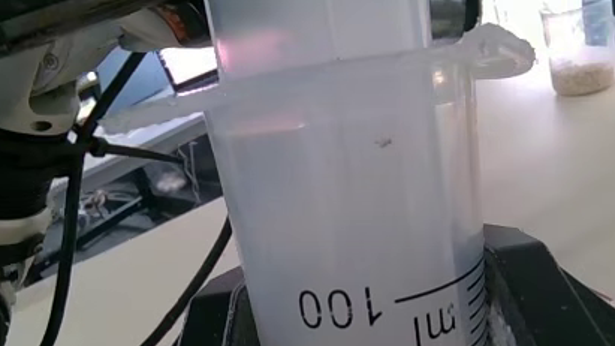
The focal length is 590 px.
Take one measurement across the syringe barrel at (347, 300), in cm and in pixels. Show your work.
Real size ≈ 3.0 cm
Edges: (254, 313), (484, 282)
Apparent size = √((484 - 254)² + (313 - 282)²) = 232 px
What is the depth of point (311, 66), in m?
0.066
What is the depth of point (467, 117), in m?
0.072
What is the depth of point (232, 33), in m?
0.071
